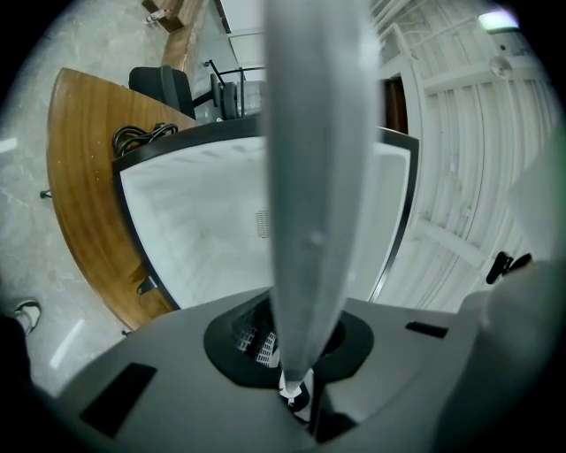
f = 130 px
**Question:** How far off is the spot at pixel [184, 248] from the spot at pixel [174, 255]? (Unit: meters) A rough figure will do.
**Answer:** approx 0.04m

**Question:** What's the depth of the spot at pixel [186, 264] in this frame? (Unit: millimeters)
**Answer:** About 275mm.

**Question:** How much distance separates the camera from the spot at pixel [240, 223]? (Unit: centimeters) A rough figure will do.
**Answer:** It's roughly 37cm from the lens.

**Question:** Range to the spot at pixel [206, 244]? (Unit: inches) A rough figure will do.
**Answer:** I'd estimate 15in.

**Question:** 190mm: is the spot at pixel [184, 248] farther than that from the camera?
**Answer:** yes

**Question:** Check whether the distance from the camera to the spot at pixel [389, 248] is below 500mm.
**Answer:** yes

